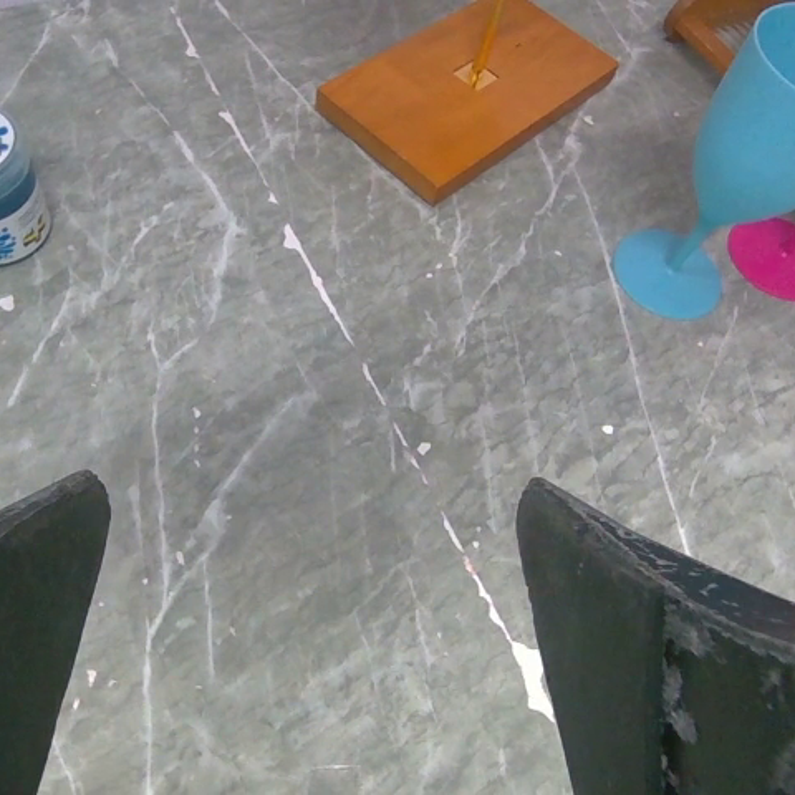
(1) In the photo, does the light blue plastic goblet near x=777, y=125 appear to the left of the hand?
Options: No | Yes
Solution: No
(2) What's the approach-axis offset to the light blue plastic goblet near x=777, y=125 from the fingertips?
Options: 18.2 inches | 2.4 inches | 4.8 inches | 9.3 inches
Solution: 9.3 inches
